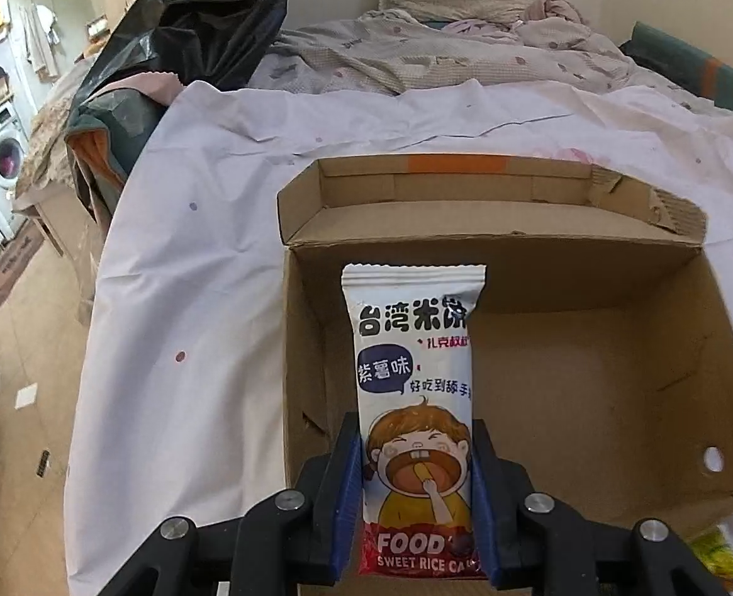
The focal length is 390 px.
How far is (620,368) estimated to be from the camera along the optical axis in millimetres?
259

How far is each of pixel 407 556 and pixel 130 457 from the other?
0.27 metres

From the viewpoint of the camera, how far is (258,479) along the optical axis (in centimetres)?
25.1

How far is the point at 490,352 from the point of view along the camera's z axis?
0.27 meters

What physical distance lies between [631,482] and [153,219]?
19.31 inches

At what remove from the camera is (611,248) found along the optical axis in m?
0.20

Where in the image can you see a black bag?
[203,9]

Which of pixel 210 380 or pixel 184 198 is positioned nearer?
pixel 210 380

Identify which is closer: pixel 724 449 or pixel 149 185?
pixel 724 449

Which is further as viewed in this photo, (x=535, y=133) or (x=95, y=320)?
(x=535, y=133)

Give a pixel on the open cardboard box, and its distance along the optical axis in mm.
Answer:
(599, 380), 256 mm

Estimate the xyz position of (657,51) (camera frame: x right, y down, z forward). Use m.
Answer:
(0.964, -0.909, 0.859)

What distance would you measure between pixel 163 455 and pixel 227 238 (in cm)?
23.2

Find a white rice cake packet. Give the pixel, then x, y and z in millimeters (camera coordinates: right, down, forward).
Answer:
(414, 368), at (13, 19, 103)

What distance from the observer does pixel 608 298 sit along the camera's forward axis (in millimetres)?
266

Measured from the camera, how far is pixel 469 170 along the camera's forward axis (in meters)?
0.35

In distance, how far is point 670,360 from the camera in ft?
0.76

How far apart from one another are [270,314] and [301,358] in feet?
0.49

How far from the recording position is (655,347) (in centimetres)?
25.3

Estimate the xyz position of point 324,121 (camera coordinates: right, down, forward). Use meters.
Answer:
(-0.075, -0.291, 0.594)
